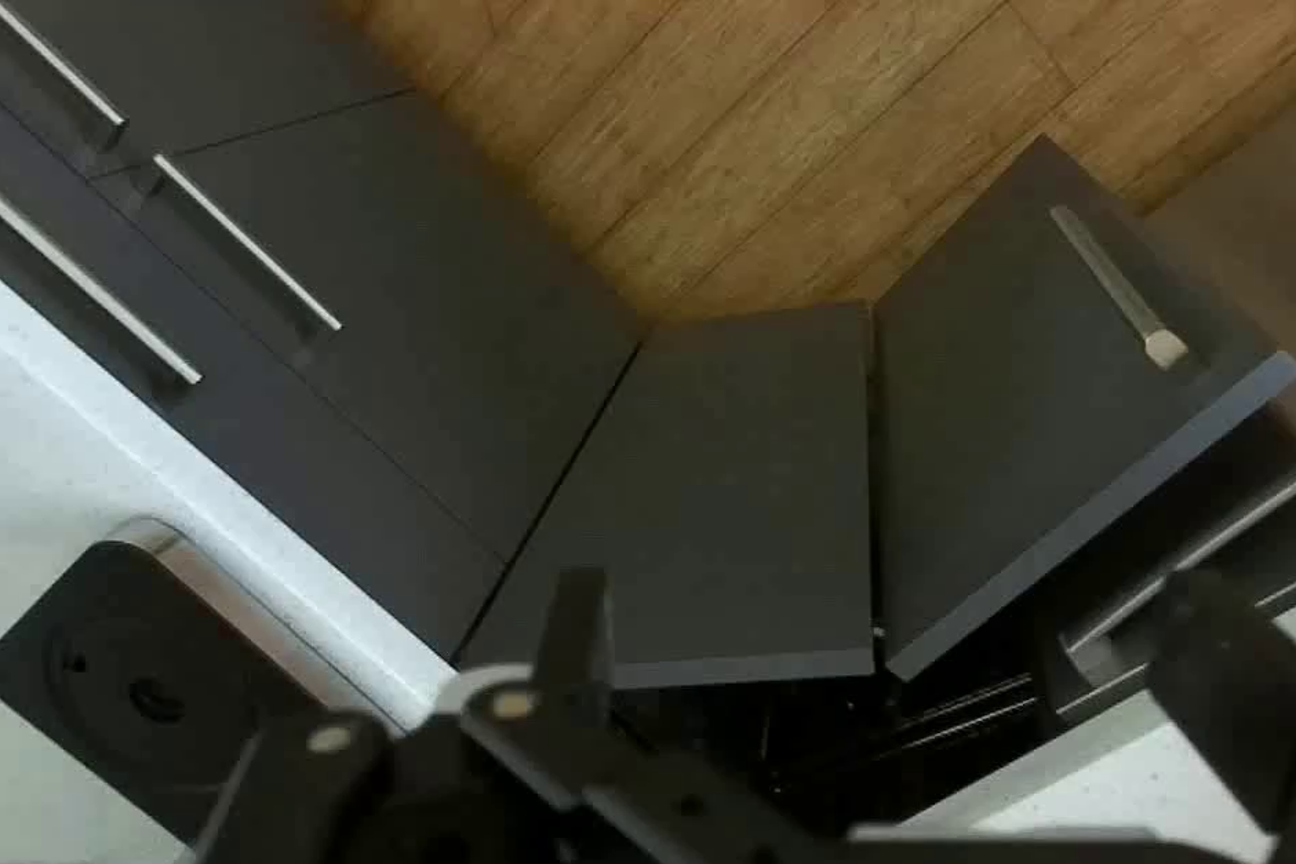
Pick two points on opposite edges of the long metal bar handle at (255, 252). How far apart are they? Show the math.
Physical span ≈ 18.9 cm
Edge pixels: (154, 157), (339, 330)
Span in the image = sqrt((339 - 154)^2 + (330 - 157)^2) = 253 px
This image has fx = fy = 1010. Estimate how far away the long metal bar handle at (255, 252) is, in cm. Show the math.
Distance = focal length * physical span / span in the image = 1010 * 18.9 / 253 = 75.5 cm
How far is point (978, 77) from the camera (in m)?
1.25
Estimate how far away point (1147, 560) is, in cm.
65.6
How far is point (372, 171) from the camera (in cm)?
107.3
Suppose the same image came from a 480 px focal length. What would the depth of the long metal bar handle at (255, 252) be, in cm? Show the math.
Distance = focal length * physical span / span in the image = 480 * 18.9 / 253 = 35.9 cm
